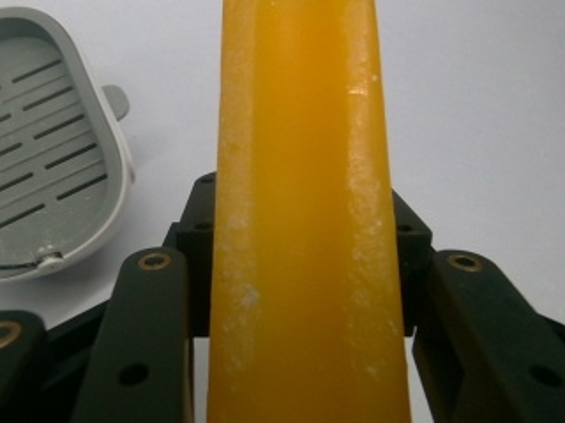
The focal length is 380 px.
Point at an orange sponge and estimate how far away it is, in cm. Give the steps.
Location: (301, 212)
Edges: (214, 211), (392, 211)
Apparent size = 392 − 214 = 178 px
Actual size ≈ 3.5 cm
Depth = focal length × actual size ÷ apparent size = 380 × 3.5 ÷ 178 = 7.5 cm
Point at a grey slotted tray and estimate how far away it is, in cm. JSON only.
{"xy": [13, 140], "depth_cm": 17.5}
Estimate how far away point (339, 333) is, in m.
0.07
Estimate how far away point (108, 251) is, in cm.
20.4
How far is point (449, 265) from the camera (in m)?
0.08
